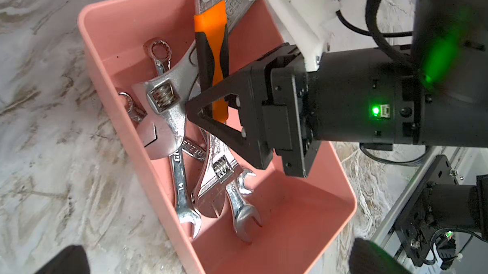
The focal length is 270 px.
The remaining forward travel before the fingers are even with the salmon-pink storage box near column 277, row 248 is 103 millimeters.
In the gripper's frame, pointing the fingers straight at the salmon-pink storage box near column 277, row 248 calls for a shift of 51 millimeters right and 137 millimeters down.
